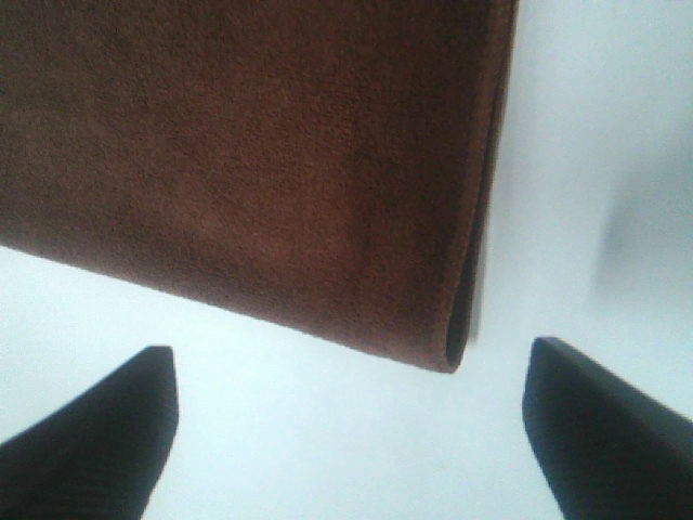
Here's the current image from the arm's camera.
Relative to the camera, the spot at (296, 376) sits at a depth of 213 mm.
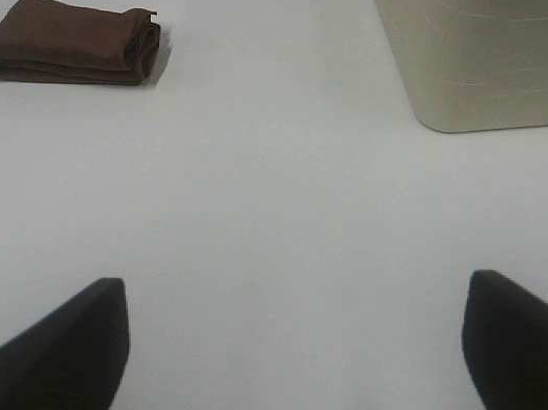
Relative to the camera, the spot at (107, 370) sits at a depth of 111 mm.
